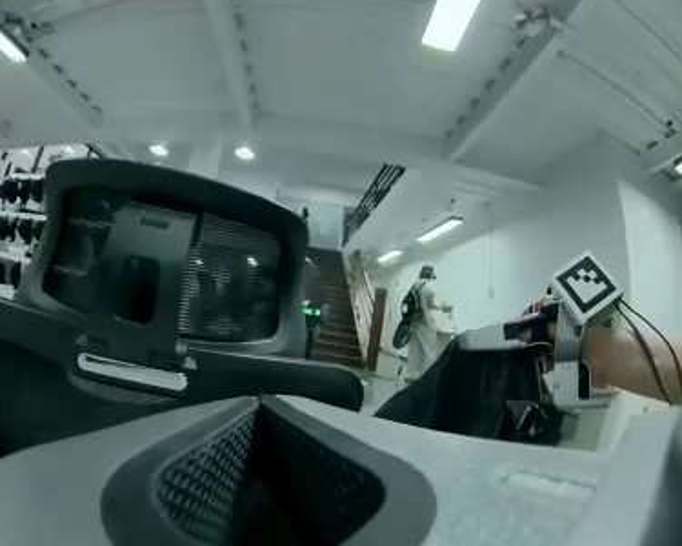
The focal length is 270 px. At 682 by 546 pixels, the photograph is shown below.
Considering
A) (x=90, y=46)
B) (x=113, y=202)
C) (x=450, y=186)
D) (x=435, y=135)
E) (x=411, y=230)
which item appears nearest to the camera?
(x=113, y=202)

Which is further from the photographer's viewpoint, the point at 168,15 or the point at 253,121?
the point at 253,121

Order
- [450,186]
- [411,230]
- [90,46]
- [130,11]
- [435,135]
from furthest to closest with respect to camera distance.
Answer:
[411,230] > [450,186] > [435,135] > [90,46] > [130,11]

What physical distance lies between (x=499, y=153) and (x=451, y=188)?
0.96m

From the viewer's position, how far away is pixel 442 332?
410.7cm

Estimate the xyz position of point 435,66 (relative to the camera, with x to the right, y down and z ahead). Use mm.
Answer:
(808, -1529, 1835)

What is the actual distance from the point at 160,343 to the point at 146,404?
6.6 centimetres

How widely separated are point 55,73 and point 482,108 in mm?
4020

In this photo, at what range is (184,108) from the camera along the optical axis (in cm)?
231.7

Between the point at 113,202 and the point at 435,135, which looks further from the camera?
the point at 435,135

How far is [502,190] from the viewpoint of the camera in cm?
356.9

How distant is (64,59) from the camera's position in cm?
125.5

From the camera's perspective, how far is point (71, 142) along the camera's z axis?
226.0 centimetres

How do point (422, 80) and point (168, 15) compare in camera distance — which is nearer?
point (168, 15)

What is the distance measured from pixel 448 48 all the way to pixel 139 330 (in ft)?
6.09

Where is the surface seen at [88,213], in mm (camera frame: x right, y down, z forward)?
(-220, -52, 173)

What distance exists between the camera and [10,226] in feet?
4.57

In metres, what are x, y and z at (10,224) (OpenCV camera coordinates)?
(-3.112, -0.436, 1.395)

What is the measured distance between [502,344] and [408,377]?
400.8 centimetres

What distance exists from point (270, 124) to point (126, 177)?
2801 mm

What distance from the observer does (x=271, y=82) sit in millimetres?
2059

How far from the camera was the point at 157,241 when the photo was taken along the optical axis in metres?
0.17

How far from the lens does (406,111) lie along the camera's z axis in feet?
7.88
